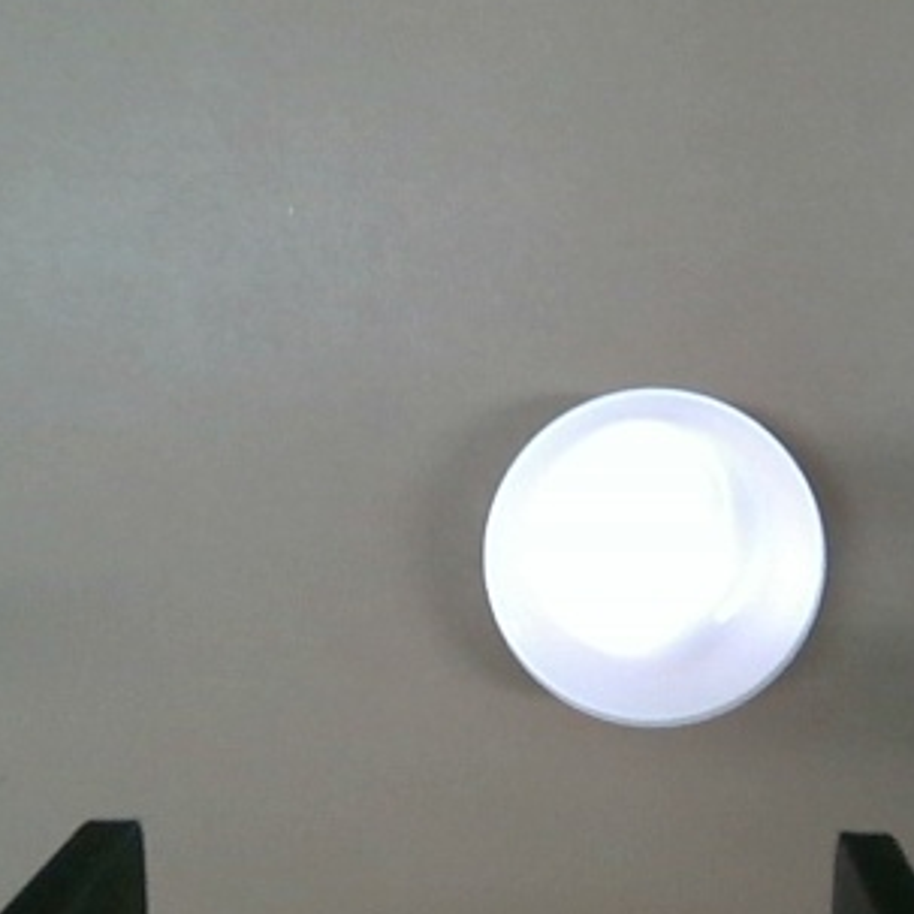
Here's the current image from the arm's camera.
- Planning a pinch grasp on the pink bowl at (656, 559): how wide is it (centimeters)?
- About 12.8 centimeters.
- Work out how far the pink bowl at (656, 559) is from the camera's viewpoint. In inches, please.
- About 18.0 inches.
